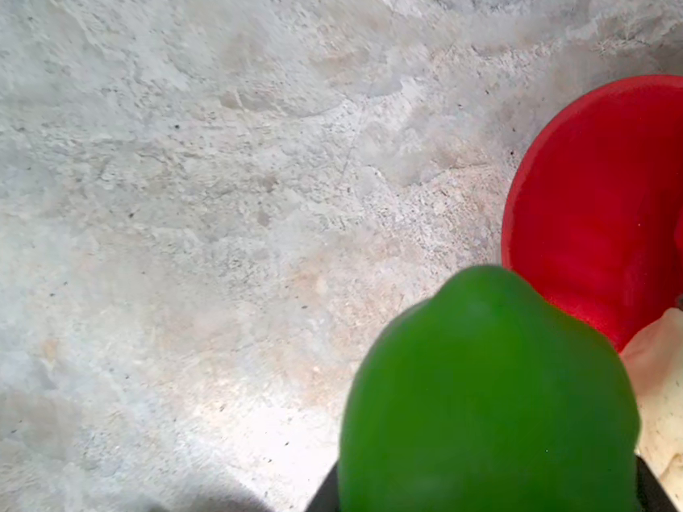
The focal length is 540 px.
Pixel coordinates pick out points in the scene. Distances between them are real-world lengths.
* **distance the spot at column 505, row 289 to the spot at column 459, row 393:** 1.5 cm.
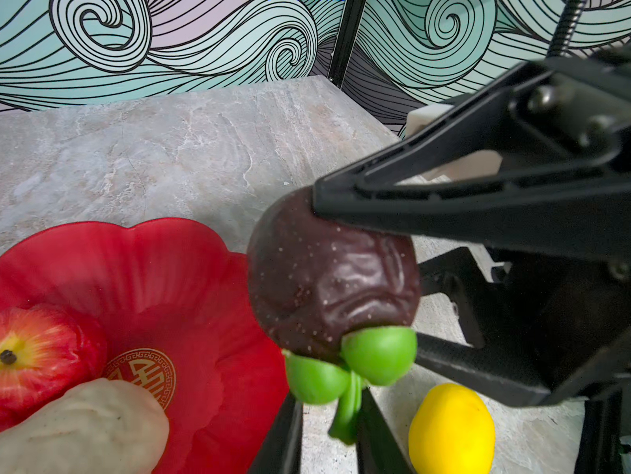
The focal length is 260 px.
* **distance the spot at column 219, row 31 to the spot at column 362, row 436:** 59.2 cm.
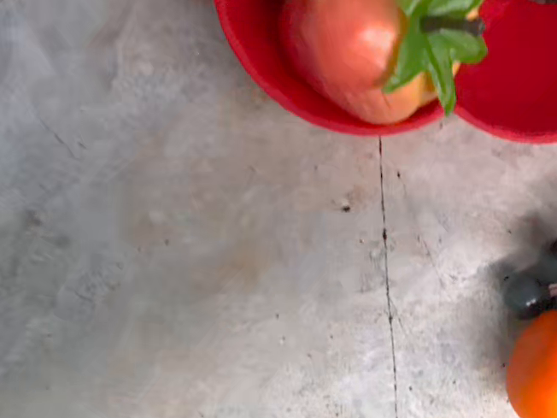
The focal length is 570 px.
* **distance the spot at column 148, row 90 to the spot at column 472, row 337:** 16.2 cm.
